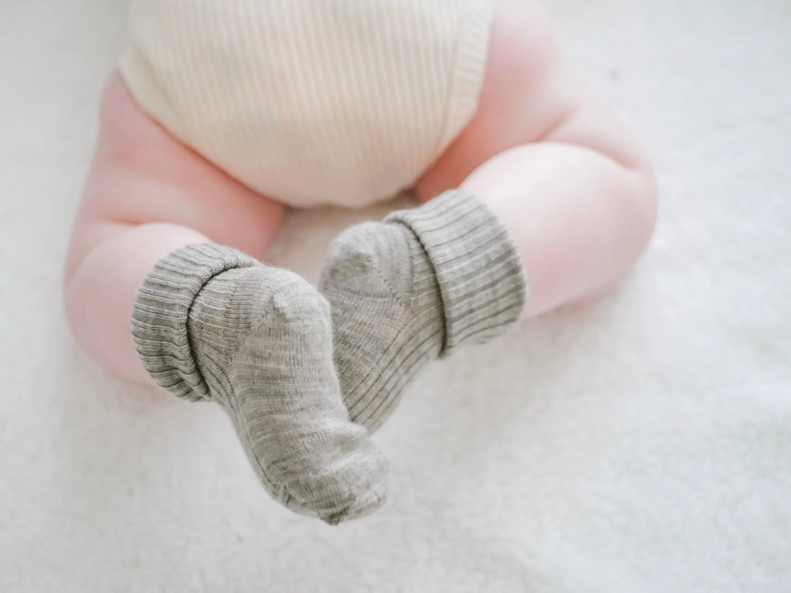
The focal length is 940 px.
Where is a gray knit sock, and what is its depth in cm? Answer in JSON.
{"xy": [261, 374], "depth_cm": 36.8}
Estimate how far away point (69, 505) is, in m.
0.484
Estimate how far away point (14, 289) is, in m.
0.541
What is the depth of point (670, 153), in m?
0.549
